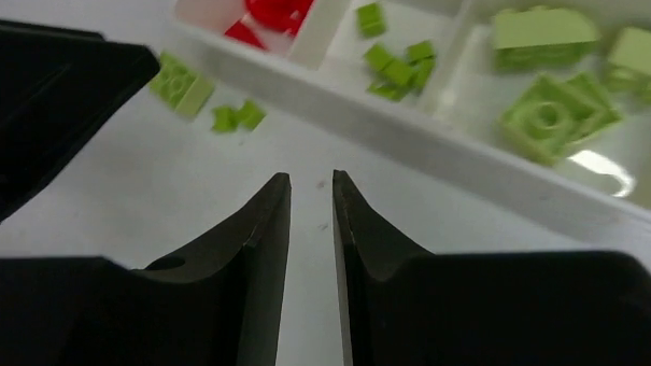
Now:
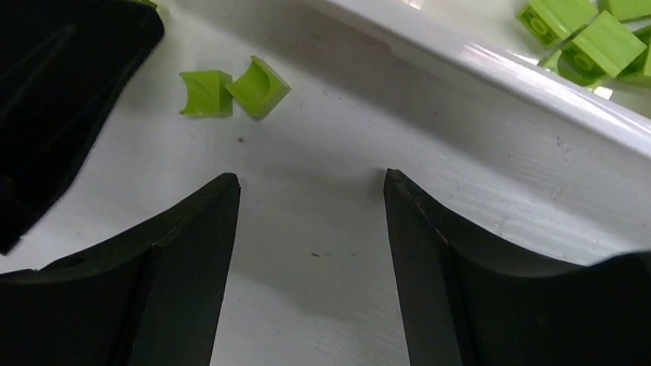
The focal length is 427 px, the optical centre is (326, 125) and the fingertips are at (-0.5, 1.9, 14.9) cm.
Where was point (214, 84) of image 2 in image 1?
[225, 113]
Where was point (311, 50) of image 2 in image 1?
[277, 94]
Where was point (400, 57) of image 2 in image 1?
[311, 93]
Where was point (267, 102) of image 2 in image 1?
[250, 120]
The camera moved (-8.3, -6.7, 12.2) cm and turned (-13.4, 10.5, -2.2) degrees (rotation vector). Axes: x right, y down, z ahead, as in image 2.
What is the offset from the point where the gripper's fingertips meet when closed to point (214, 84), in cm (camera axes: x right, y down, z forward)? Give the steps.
In image 1: (225, 113)
Lens distortion: small
With the camera's turn undone = (225, 113) rotated by (13.4, -10.5, 2.2) degrees = (134, 0)
Parallax in y = 0 - 84 = -84 px
Pixels from centre = 0 - 125 = -125 px
Depth = (focal length × move down - pixels from centre × move ahead) / parallax = (427 × (-6.7) - (-125) × 12.2) / (-84) = (-2860.9 - (-1525)) / (-84) = -1335.9 / (-84) = 15.9 cm
Right of the camera = (x - centre x) × depth / focal length = (214 - 326) × 15.9 / 427 = -4.2 cm
Down from the camera = (y - centre y) × depth / focal length = (84 - 125) × 15.9 / 427 = -1.5 cm
From the fingertips = (right, down, depth) - fingertips = (-4.2, -1.5, 15.9) - (-0.5, 1.9, 14.9) = (-3.7, -3.4, 1.0) cm
Would closing now pinch that exact spot? no
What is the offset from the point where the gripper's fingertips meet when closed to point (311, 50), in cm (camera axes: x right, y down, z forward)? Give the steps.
In image 1: (277, 94)
Lens distortion: small
With the camera's turn undone = (277, 94) rotated by (13.4, -10.5, 2.2) degrees = (194, -17)
Parallax in x = 194 - 311 = -117 px
Pixels from centre = 194 - 326 = -132 px
Depth = (focal length × move right - pixels from centre × move ahead) / parallax = (427 × (-8.3) - (-132) × 12.2) / (-117) = (-3544.1 - (-1610.4)) / (-117) = -1933.7 / (-117) = 16.5 cm
Right of the camera = (x - centre x) × depth / focal length = (311 - 326) × 16.5 / 427 = -0.6 cm
Down from the camera = (y - centre y) × depth / focal length = (50 - 125) × 16.5 / 427 = -2.9 cm
From the fingertips = (right, down, depth) - fingertips = (-0.6, -2.9, 16.5) - (-0.5, 1.9, 14.9) = (-0.1, -4.8, 1.6) cm
Would closing now pinch that exact spot? no
